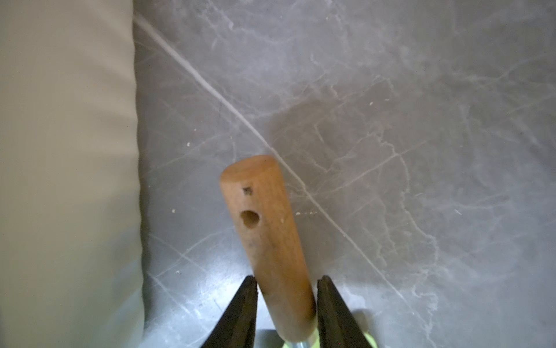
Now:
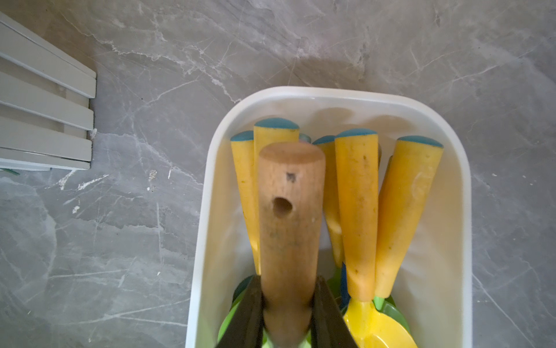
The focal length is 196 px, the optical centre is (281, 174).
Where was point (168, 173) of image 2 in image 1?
out of view
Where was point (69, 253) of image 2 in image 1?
out of view
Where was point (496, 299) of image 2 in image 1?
[341, 202]
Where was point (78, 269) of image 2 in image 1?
out of view
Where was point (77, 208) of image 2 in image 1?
out of view
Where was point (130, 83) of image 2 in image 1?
out of view
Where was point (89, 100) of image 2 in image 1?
out of view
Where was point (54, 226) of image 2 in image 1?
out of view
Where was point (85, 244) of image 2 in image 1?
out of view
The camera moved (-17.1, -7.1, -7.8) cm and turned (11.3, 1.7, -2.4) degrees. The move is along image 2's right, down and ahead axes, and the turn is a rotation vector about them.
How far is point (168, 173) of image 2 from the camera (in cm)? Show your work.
In image 1: out of view, so can't triangulate
Depth by eye ≈ 18.7 cm
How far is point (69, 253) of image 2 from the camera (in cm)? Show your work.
In image 1: out of view, so can't triangulate
Depth by eye ≈ 18.0 cm
